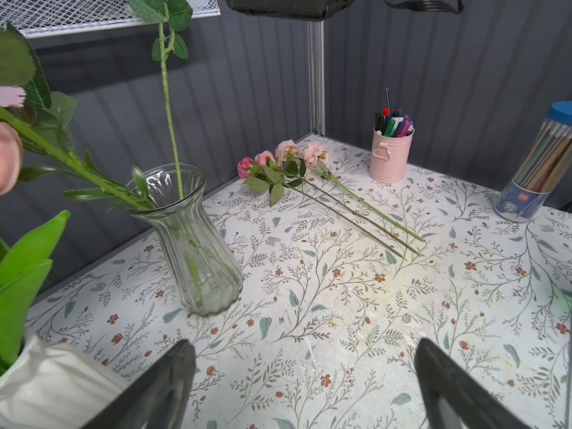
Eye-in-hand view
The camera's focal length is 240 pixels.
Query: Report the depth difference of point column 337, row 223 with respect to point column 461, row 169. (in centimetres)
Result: -11.1 cm
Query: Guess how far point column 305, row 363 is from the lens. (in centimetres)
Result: 33.1 cm
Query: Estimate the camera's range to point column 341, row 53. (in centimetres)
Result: 70.6 cm
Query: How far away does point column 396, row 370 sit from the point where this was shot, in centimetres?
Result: 31.1 cm
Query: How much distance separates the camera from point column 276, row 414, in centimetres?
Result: 29.7 cm
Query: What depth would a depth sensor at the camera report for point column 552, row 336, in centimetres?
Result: 31.1 cm
